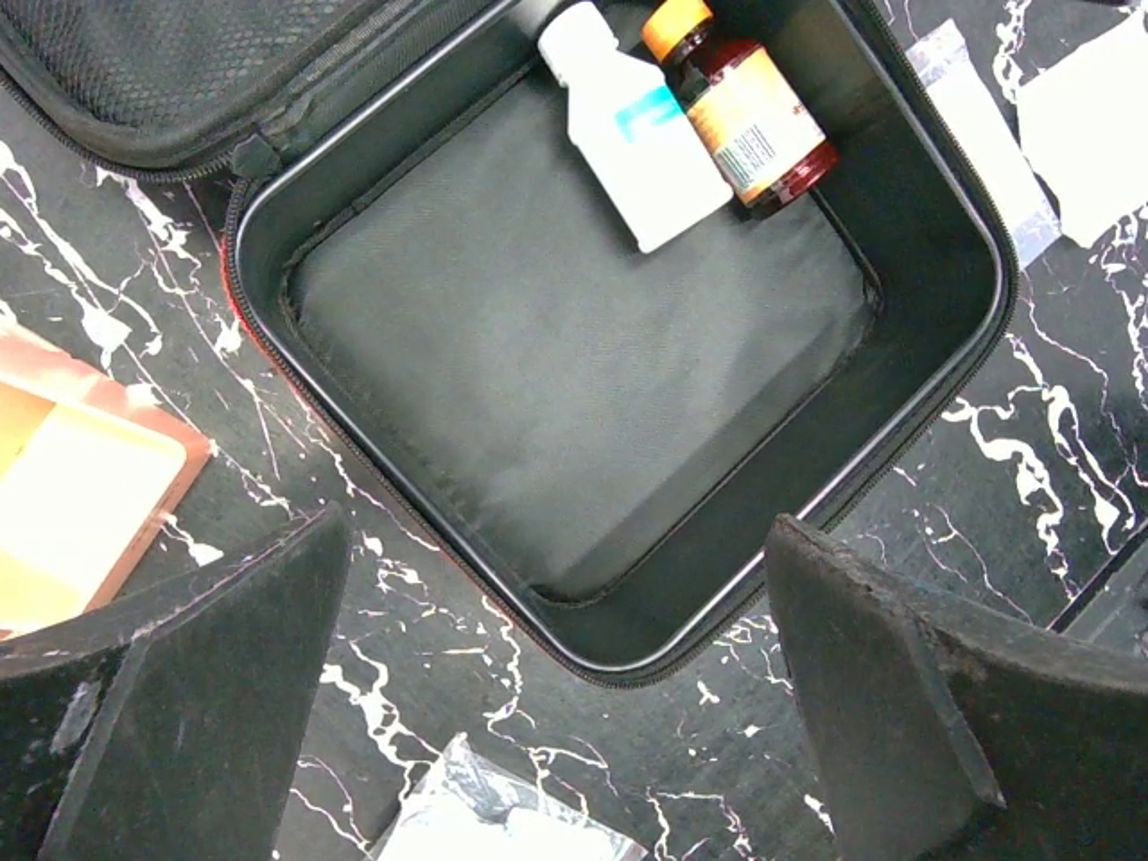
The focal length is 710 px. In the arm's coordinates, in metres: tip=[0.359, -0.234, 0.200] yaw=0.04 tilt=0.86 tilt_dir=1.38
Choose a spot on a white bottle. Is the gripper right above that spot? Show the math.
White bottle: at (648, 156)
Spot straight below the gripper: (460, 461)
Error right in the image ≈ 0.072 m
Error up in the image ≈ 0.127 m
Image right, in the arm's axes = (cos(yaw), sin(yaw)) = (cos(0.04), sin(0.04)) = (0.999, 0.040)
Image up, in the arm's axes = (-sin(yaw), cos(yaw)) = (-0.040, 0.999)
Move = error right × image right + error up × image up = 0.072 × (0.999, 0.040) + 0.127 × (-0.040, 0.999) = (0.067, 0.130) m
Target = tip + move = (0.359, -0.234) + (0.067, 0.130) = (0.426, -0.104) m
Length of the move = √(0.067² + 0.130²) = 0.146 m
Lined up (within 0.02 m)? 0.146 ≥ 0.02, so no
